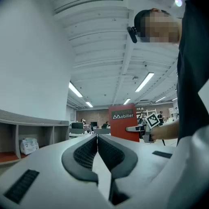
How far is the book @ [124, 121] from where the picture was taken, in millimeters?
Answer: 375mm
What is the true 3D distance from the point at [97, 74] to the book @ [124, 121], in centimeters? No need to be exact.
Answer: 205cm
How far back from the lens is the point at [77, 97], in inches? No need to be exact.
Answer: 143in
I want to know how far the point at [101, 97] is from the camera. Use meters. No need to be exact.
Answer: 3.92m
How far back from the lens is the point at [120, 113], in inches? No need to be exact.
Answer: 16in
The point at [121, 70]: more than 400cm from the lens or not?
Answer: no
